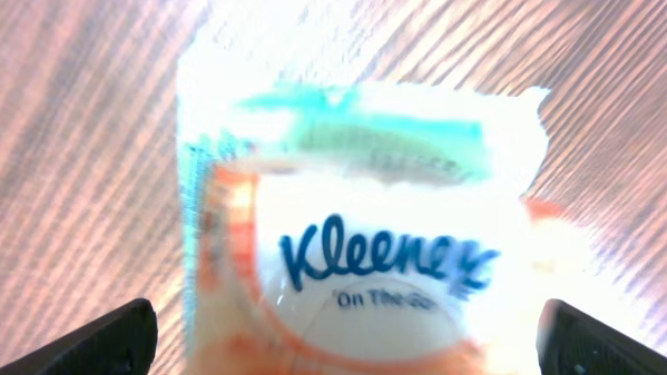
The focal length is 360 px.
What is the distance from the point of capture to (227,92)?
171 mm

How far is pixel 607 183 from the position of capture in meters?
0.179

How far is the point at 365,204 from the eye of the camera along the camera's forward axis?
0.593ft

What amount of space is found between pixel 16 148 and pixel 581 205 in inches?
11.07

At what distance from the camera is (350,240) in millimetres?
184

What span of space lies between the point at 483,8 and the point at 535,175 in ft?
0.275

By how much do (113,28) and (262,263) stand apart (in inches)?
5.13

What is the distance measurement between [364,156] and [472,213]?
6.2cm

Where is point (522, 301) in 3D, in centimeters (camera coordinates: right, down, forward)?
(10.1, 6.1, 19.0)

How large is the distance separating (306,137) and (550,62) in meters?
0.121

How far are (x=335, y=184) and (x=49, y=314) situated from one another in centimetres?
16.6

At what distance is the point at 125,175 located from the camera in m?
0.178

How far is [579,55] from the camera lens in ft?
0.551

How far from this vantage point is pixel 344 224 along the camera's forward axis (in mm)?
183

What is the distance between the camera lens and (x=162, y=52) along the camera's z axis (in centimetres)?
16.8

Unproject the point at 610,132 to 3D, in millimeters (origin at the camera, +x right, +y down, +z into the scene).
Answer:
(137, -27, 174)

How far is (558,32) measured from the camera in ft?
0.545

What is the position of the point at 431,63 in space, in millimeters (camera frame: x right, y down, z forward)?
(46, -58, 169)

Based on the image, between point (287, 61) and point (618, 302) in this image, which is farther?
point (618, 302)

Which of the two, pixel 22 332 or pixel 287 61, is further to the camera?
pixel 22 332
